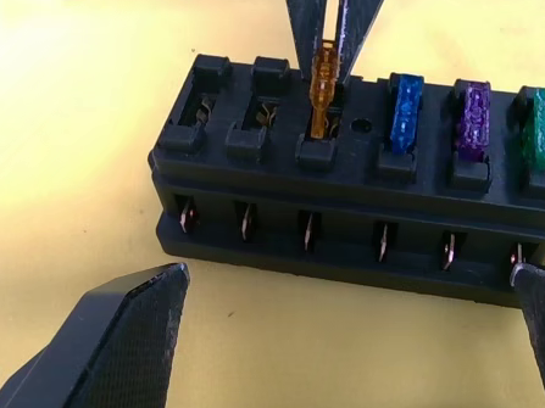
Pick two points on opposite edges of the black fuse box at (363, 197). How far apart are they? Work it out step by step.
Physical span ≈ 5.1 cm
Endpoints: (352, 282), (380, 79)
Span in pixels = √((380 − 352)² + (282 − 79)²) = 205 px
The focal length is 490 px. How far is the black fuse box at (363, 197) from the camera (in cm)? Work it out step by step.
Distance = focal length × physical span / span in pixels = 490 × 5.1 / 205 = 12.2 cm
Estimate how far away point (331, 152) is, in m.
0.105
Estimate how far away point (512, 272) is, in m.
0.110
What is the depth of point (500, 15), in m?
0.185
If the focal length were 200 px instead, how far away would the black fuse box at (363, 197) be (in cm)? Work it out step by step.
Distance = focal length × physical span / span in pixels = 200 × 5.1 / 205 = 5.0 cm
